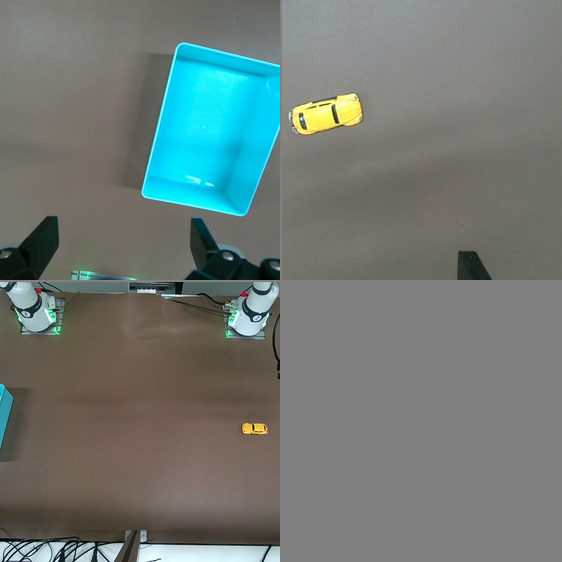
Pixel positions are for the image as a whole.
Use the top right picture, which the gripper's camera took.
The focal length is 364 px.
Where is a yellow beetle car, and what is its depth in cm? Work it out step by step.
Position in the image: (326, 112)
Edges: (290, 122), (361, 107)
Apparent size = sqrt((361 - 290)^2 + (122 - 107)^2) = 73 px
Real size: about 11.0 cm
Distance from the camera = focal length * real size / apparent size = 364 * 11.0 / 73 = 54.8 cm
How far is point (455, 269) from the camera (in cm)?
61.1
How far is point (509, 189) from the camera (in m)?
0.59
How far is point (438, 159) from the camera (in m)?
0.58
